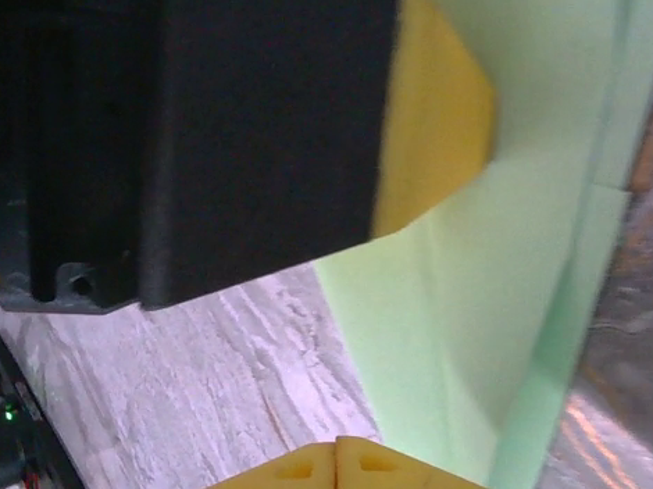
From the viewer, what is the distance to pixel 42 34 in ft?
0.235

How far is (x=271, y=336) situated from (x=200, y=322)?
0.141ft

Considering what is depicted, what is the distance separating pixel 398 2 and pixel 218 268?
44 millimetres

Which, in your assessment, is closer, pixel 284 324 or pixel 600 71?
pixel 600 71

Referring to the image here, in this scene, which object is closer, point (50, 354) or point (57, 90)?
point (57, 90)

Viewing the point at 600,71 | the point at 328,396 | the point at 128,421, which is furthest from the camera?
the point at 128,421

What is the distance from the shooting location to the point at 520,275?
10.7cm

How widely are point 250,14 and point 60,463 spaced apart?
379 millimetres

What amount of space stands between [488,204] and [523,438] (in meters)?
0.049

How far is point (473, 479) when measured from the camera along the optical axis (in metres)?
0.122

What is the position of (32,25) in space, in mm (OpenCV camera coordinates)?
(-38, -28, 70)

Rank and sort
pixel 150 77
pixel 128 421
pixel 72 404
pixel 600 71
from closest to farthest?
pixel 150 77
pixel 600 71
pixel 128 421
pixel 72 404

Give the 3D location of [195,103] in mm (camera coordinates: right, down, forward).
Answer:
(-17, -18, 70)

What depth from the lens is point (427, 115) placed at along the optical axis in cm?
8.2

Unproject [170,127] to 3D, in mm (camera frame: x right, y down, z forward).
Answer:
(-20, -15, 70)

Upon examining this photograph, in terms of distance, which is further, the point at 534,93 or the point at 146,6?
the point at 534,93

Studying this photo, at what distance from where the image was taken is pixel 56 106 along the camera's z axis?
75mm

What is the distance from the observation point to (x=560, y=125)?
0.098 m

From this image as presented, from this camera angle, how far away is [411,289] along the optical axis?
12.7 centimetres

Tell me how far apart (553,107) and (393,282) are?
5.4 centimetres

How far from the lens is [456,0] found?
10.9 cm

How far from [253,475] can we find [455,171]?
59 millimetres

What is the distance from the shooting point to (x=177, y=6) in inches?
2.64
